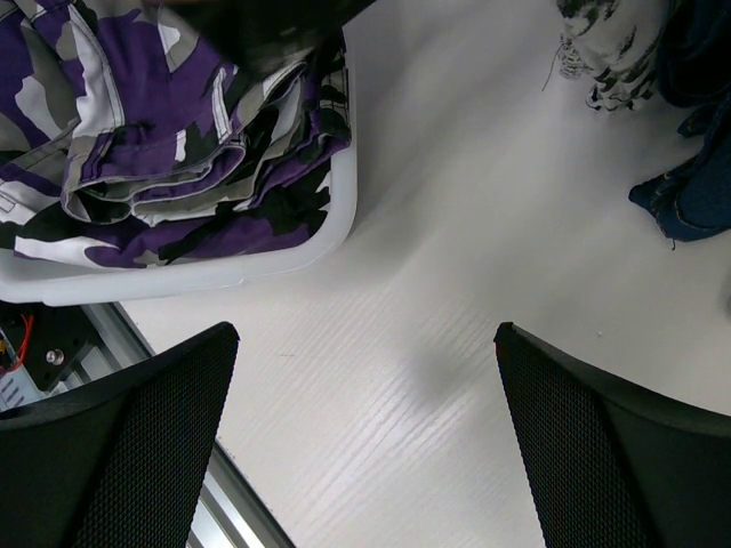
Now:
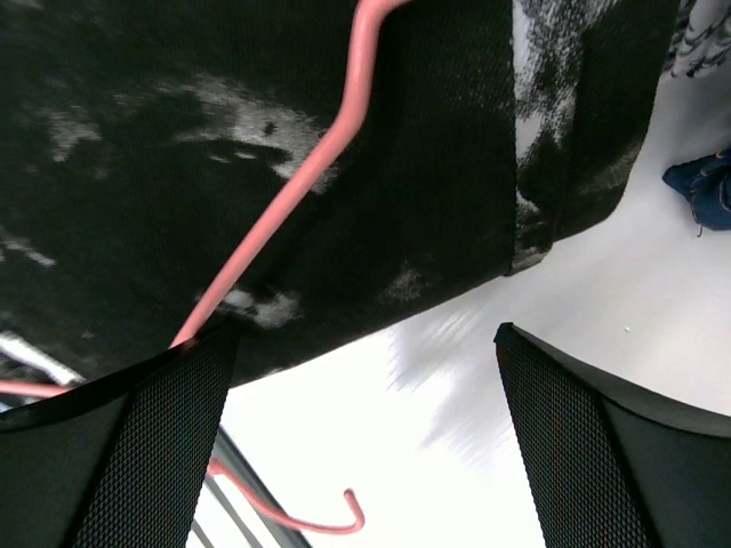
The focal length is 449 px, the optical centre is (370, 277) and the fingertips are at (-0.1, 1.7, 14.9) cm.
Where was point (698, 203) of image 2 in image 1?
[663, 220]
